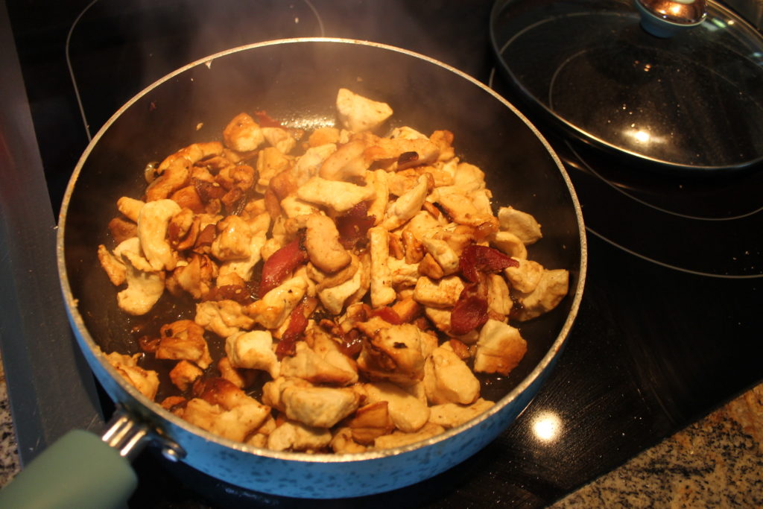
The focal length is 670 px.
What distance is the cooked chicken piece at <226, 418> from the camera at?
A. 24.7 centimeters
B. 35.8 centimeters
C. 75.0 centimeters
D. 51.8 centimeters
B
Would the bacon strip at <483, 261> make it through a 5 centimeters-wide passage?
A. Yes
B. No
A
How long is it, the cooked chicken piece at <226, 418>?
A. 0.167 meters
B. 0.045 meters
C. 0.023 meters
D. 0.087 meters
B
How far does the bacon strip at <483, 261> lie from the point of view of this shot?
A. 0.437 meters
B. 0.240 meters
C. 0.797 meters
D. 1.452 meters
A
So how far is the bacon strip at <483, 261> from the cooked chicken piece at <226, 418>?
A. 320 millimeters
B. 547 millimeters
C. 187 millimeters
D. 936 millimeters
C
